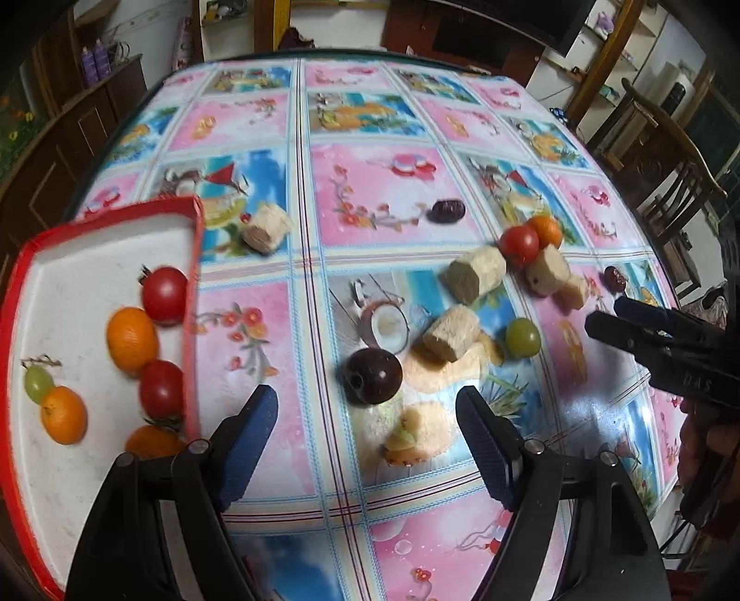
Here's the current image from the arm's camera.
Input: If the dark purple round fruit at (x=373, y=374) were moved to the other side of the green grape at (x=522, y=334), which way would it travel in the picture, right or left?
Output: right
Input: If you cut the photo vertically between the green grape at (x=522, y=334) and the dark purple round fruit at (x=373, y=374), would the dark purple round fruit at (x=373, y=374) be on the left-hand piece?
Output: yes
